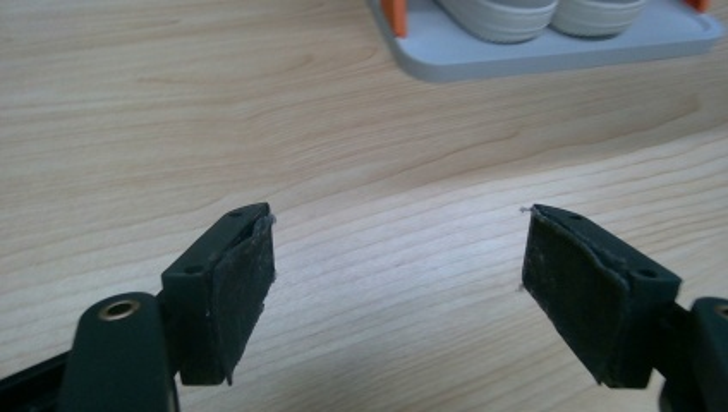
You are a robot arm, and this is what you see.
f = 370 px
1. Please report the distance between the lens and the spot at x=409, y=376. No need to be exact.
13cm
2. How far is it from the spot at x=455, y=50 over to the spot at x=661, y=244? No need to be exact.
15cm
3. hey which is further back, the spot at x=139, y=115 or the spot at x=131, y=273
the spot at x=139, y=115
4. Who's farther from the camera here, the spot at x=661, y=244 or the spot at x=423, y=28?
the spot at x=423, y=28
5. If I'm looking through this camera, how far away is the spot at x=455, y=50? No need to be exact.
23cm
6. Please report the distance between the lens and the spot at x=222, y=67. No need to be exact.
22cm
